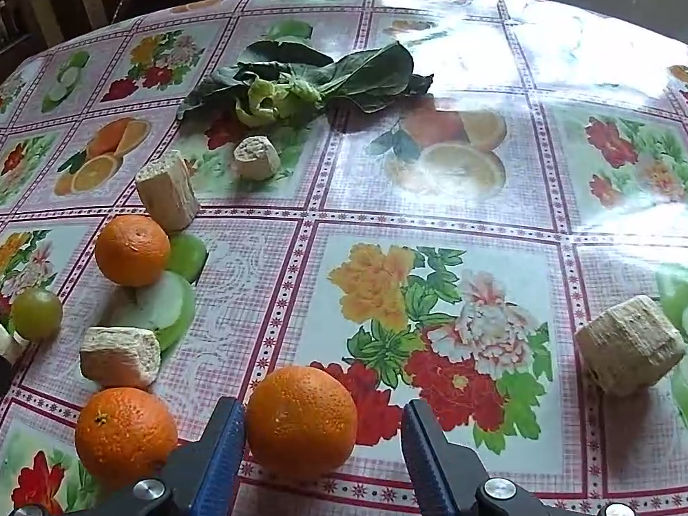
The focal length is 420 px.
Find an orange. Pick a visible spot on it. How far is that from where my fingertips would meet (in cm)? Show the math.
Where the fingertips would meet: at (323, 415), depth ≈ 12.9 cm
Orange: at (300, 414), depth ≈ 11.3 cm
Forward = object depth - fingertip depth = 11.3 - 12.9 = -1.6 cm
Right of the fingertips ≈ -0.6 cm
Down from the fingertips ≈ -0.5 cm
Distance = √(forward² + right² + down²) = √((-1.6)² + (-0.6)² + (-0.5)²) = 1.8 cm
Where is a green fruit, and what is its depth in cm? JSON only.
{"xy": [36, 308], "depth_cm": 16.9}
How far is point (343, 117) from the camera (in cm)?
24.8
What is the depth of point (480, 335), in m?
0.151
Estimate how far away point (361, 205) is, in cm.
20.2
